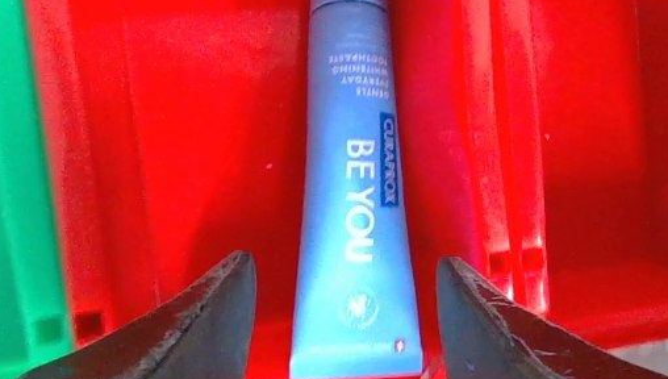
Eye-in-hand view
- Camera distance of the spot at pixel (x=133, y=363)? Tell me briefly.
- Seen from the camera, the spot at pixel (x=133, y=363) lies at a depth of 0.078 meters.
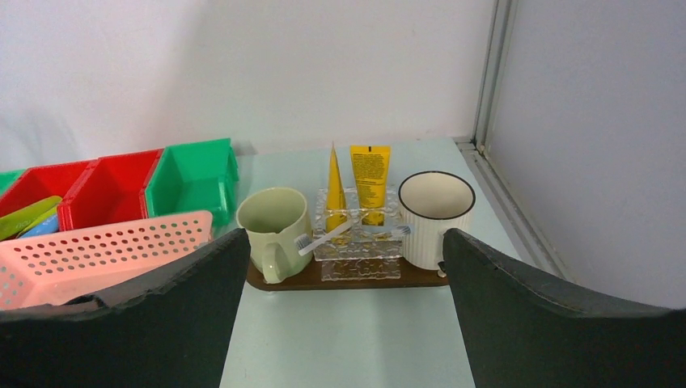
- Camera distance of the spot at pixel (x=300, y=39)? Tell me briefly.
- Seen from the camera, the spot at pixel (x=300, y=39) lies at a depth of 0.644 meters.
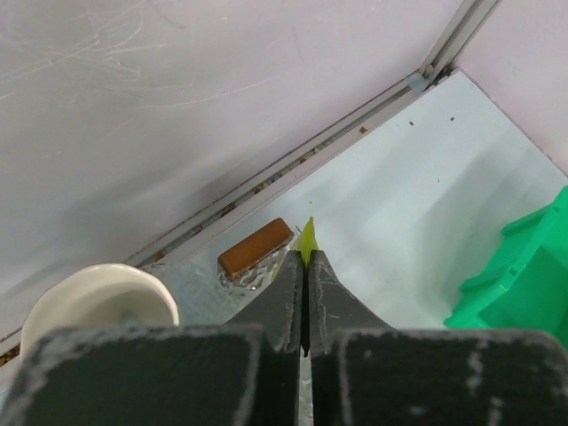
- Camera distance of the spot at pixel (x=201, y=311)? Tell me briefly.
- Seen from the camera, the spot at pixel (x=201, y=311) lies at a depth of 0.341 meters.
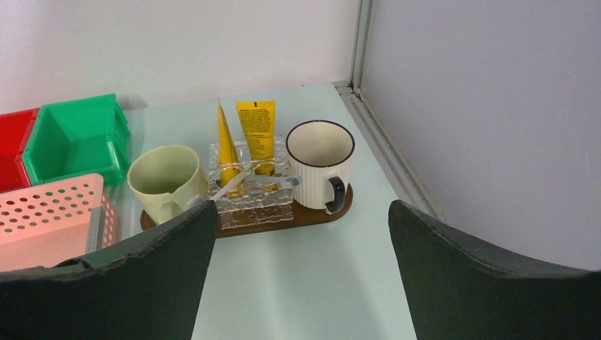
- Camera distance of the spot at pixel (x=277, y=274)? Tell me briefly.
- Seen from the camera, the spot at pixel (x=277, y=274) lies at a depth of 0.394 meters.
